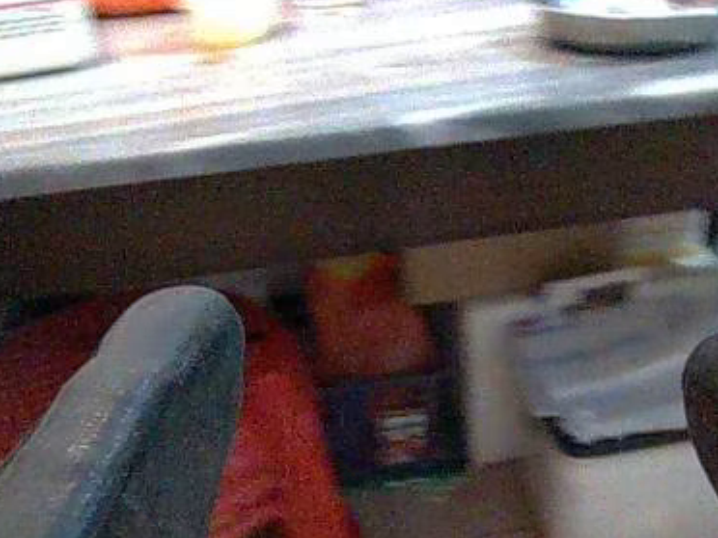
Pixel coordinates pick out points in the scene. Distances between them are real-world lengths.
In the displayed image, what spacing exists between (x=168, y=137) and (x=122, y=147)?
26mm

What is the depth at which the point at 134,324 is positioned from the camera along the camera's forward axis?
89mm

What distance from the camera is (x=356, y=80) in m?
0.53

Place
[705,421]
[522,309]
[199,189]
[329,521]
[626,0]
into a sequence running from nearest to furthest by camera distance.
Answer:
[705,421]
[199,189]
[626,0]
[329,521]
[522,309]

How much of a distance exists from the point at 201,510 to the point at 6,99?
551mm

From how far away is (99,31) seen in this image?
2.501 feet

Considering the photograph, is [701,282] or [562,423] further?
[701,282]

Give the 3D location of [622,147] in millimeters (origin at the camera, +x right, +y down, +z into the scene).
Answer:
(158, -73, 457)

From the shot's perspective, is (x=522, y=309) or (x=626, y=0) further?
(x=522, y=309)

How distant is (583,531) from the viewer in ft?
3.29

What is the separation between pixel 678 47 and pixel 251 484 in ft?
1.55

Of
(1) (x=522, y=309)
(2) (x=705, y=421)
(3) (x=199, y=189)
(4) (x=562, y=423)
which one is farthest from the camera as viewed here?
(1) (x=522, y=309)

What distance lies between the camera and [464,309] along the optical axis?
1.06m

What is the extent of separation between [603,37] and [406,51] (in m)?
0.15

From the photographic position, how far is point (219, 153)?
43.7 centimetres

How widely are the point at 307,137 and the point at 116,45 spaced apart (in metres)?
0.34

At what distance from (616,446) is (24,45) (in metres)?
0.75

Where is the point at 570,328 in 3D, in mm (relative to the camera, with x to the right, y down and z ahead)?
(283, 80, 1022)

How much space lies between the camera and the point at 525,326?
3.433 feet

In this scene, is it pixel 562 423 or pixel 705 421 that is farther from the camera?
pixel 562 423

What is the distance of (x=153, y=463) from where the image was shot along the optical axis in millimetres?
71

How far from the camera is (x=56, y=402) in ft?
0.25

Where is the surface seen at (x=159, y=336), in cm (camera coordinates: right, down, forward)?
(-2.1, 0.7, 8.6)
